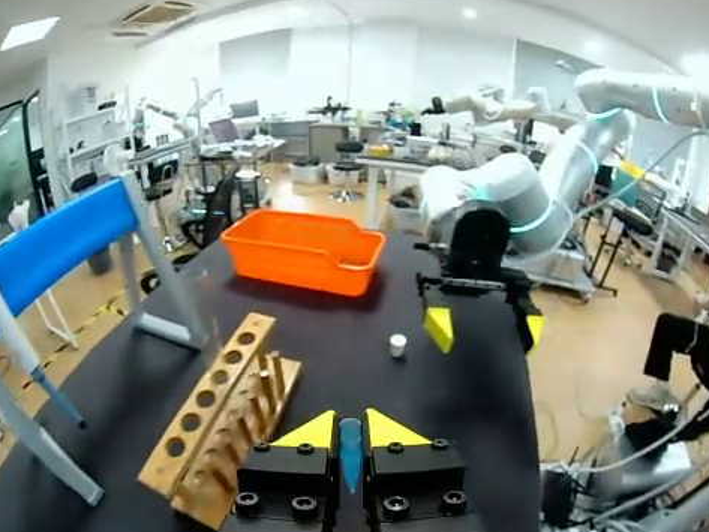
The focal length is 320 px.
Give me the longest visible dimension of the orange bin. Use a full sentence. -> The maximum extent of the orange bin is roughly 31.3 cm.
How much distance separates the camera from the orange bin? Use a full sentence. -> As far as I can tell, the orange bin is 52.8 cm from the camera.
